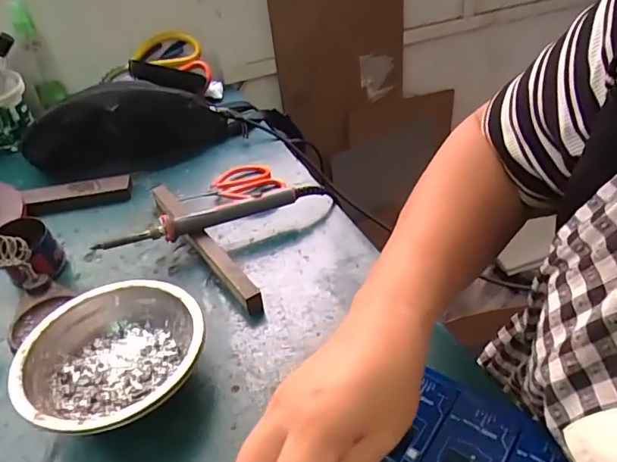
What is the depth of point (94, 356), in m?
0.338
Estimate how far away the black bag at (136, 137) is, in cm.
63.9
